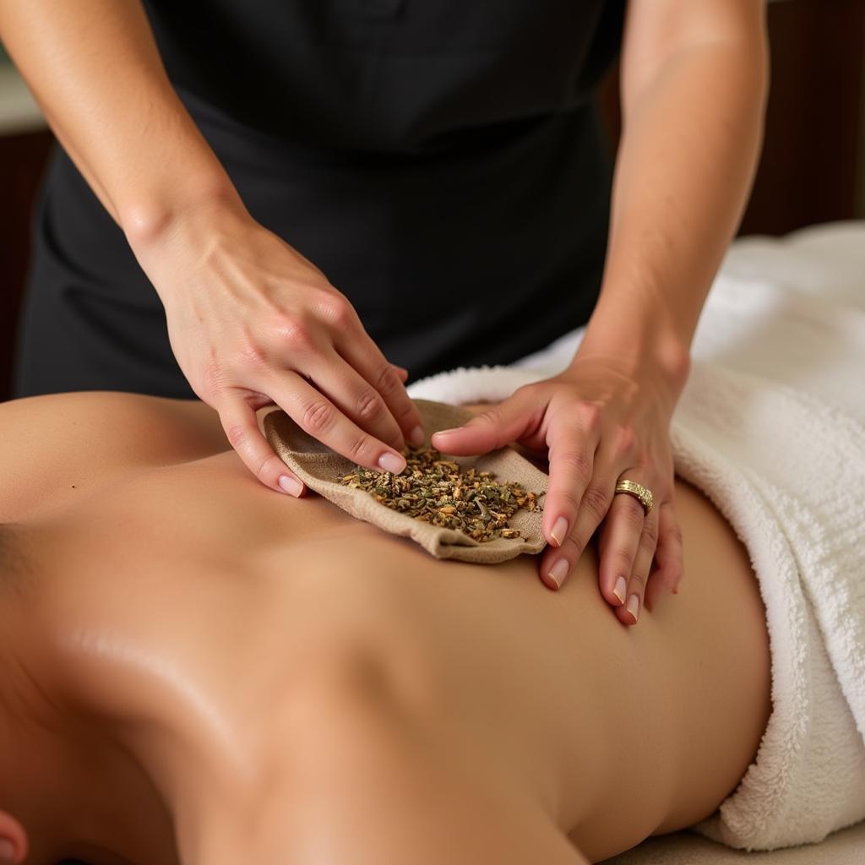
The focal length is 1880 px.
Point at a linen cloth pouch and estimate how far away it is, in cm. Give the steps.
Pixel: (396, 521)
Edges: (272, 446), (541, 519)
Apparent size = √((541 − 272)² + (519 − 446)²) = 279 px
True size ≈ 15.5 cm
Distance from the camera = focal length × true size ÷ apparent size = 1880 × 15.5 ÷ 279 = 104.4 cm
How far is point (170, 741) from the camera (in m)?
0.919
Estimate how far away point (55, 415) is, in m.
1.114
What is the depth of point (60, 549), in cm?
98.0
